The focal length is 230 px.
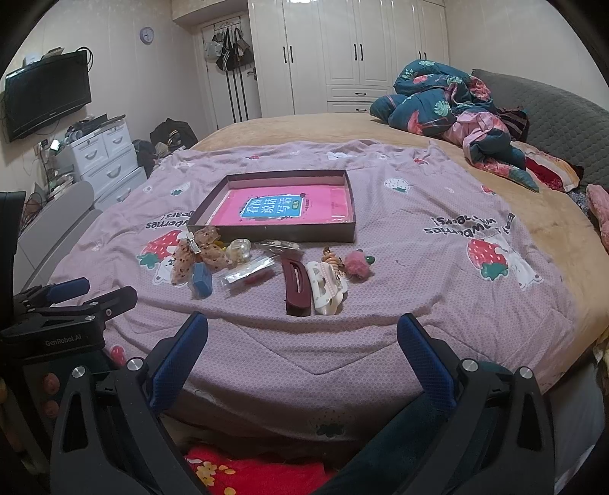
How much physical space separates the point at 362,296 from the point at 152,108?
2.717 m

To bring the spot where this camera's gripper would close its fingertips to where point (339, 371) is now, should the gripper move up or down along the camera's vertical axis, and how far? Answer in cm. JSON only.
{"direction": "down", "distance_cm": 9.1}

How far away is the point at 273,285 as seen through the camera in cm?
31.5

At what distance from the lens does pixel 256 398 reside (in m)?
0.212

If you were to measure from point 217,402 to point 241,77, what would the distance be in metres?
3.561

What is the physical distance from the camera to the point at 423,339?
0.294ft

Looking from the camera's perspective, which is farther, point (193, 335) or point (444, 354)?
point (193, 335)

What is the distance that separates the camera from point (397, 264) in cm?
31.9

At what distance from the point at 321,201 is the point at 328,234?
0.135 metres

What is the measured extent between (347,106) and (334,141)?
6.409ft

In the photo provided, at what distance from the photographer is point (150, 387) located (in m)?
0.061

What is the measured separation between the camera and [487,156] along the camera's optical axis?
64.4cm

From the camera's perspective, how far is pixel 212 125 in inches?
119.21

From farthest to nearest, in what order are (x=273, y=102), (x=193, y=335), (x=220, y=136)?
(x=273, y=102)
(x=220, y=136)
(x=193, y=335)

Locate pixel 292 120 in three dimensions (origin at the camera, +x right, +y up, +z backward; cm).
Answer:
(-6.4, 88.1, -141.4)

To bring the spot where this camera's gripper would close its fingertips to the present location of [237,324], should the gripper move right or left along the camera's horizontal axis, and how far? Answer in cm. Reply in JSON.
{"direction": "left", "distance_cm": 8.1}

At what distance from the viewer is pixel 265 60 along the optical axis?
1996 millimetres

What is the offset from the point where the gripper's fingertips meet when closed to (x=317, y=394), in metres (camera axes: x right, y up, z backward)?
(0.015, -0.115, -0.082)

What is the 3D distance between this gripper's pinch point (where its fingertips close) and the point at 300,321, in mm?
135

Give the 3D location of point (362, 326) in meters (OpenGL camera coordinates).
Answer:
(0.069, -0.087, -0.252)

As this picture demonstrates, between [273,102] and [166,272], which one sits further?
[273,102]

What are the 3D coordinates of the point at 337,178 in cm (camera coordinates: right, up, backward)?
(8.3, 17.2, -53.7)

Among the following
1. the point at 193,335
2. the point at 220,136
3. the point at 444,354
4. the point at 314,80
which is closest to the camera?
the point at 444,354

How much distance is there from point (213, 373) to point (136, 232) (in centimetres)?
41.8

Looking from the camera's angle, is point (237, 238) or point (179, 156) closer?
point (237, 238)

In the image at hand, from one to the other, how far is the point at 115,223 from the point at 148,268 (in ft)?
0.981

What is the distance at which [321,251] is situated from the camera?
366mm
